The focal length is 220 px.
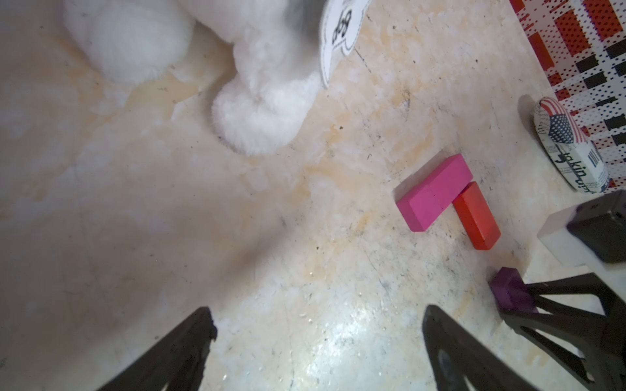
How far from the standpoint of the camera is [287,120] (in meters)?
0.131

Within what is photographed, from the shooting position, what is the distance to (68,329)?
0.354 ft

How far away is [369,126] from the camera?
0.200 m

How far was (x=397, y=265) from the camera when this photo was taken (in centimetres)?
18.9

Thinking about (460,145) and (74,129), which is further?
(460,145)

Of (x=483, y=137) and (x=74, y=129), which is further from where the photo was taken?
(x=483, y=137)

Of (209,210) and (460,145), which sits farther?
(460,145)

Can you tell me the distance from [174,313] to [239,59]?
13.4 centimetres

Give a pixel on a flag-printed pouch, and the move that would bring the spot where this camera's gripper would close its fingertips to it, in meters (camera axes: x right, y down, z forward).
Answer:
(569, 145), offset (0.331, -0.109, 0.190)

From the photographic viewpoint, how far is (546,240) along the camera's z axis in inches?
6.46

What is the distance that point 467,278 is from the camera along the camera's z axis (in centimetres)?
21.8

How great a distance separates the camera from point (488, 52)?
299mm

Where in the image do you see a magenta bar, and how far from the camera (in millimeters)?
(436, 191), 198 millimeters

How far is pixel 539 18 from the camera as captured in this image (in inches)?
15.00

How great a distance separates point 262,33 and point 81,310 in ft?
0.500

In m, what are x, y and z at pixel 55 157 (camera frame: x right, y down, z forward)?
(-0.137, -0.018, 0.115)

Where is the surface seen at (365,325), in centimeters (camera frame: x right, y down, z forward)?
(3.9, 9.5, 16.9)

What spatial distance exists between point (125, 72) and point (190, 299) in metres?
0.126

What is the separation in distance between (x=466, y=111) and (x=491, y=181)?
83mm
